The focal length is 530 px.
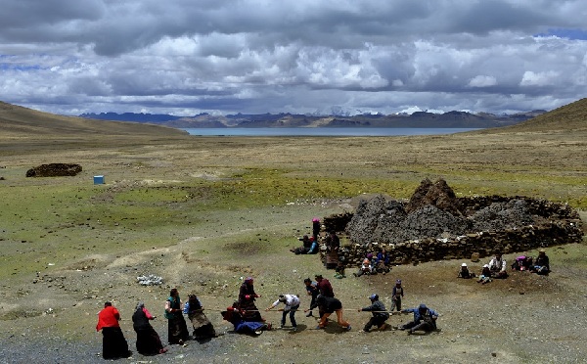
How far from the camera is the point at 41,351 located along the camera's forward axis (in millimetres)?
17000

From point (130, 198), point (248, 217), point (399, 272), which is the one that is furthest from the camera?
point (130, 198)

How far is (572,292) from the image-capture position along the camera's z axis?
67.9 feet

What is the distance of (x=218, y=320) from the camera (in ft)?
63.6

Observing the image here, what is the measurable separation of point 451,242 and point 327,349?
10984 millimetres

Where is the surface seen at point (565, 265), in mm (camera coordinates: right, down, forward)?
(12210, 3748, 23766)

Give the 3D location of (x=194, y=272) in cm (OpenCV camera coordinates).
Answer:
(-468, 426, 2497)

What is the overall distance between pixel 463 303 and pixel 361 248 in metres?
6.05

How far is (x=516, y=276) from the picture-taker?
22328 millimetres

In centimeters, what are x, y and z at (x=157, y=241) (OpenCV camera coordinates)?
(-832, 361, 3231)

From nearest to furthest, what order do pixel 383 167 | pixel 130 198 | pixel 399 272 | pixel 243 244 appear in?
1. pixel 399 272
2. pixel 243 244
3. pixel 130 198
4. pixel 383 167

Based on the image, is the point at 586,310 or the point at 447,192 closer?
the point at 586,310

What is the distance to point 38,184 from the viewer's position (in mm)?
57406

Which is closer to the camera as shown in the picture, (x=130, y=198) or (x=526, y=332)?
(x=526, y=332)

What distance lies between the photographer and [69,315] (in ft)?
65.8

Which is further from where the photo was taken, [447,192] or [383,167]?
[383,167]

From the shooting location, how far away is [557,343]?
16.2 meters

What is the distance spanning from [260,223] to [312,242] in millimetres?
9493

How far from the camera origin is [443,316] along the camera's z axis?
61.8 feet

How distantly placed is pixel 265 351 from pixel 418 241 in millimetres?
11273

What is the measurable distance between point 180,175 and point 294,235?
38.3 metres

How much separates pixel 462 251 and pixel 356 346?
10548 millimetres

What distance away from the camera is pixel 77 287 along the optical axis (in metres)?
23.2
